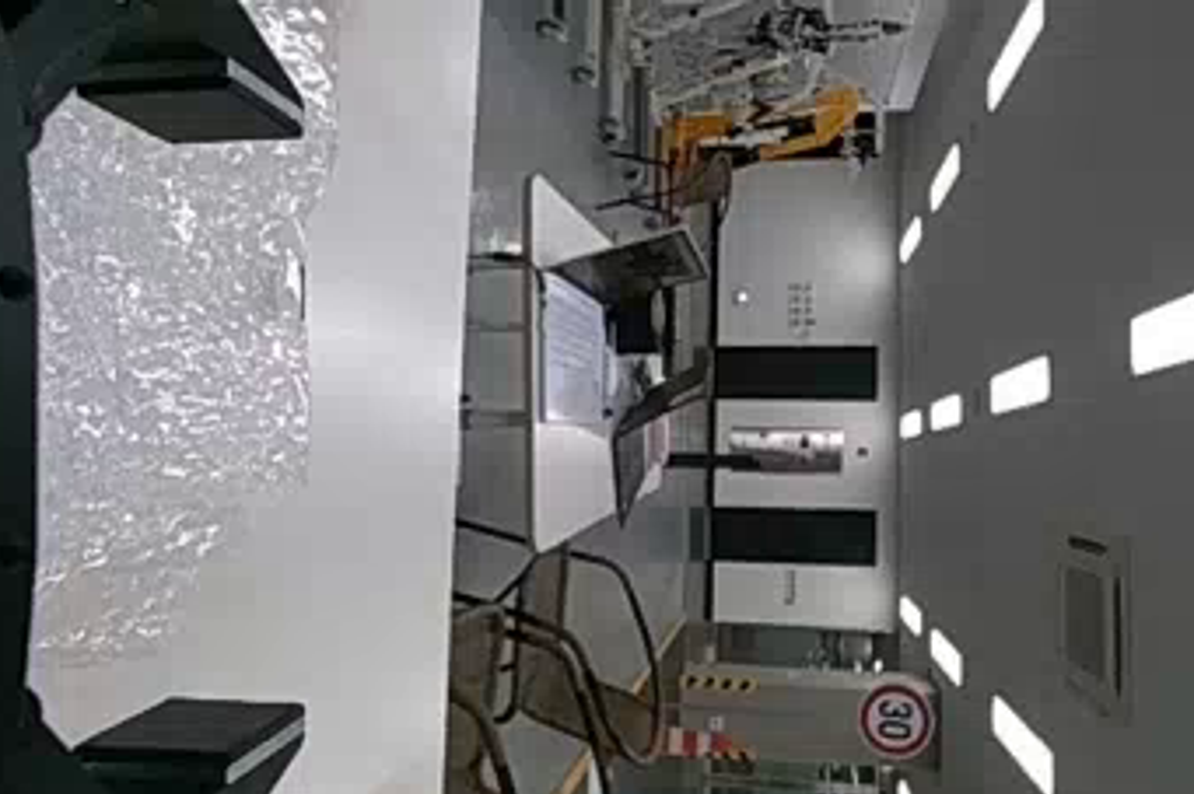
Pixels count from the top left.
need width of the red-rimmed round sign at x=894, y=718
Use meters. Roughly 0.42 m
